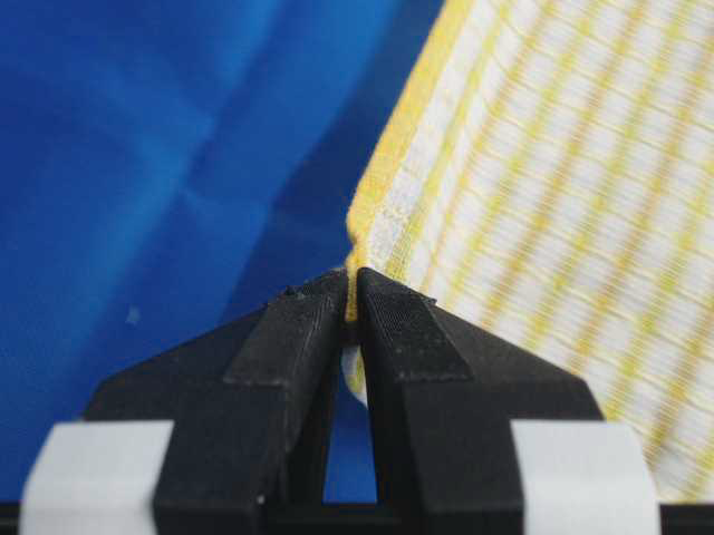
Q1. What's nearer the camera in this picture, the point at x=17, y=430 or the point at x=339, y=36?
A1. Should be the point at x=17, y=430.

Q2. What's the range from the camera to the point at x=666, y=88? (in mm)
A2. The depth is 208 millimetres.

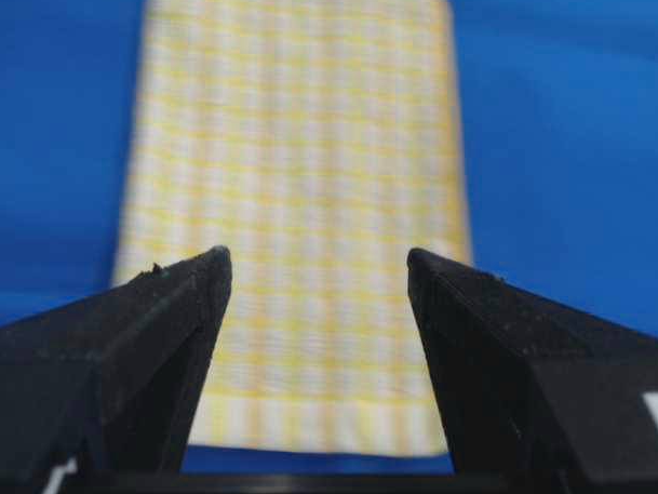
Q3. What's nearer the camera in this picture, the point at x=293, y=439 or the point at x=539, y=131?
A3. Should be the point at x=293, y=439.

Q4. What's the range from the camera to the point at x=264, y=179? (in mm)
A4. The depth is 275 millimetres.

